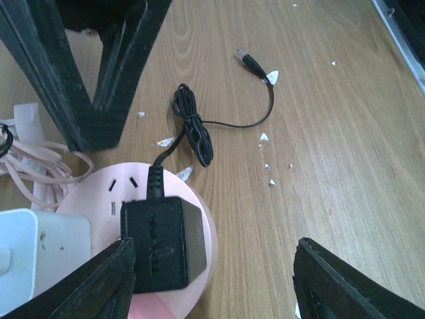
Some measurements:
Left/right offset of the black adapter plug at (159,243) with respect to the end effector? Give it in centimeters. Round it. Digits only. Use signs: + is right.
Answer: -2
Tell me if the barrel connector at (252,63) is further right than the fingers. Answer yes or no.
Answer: Yes.
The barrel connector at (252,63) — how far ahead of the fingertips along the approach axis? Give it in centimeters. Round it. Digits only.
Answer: 18
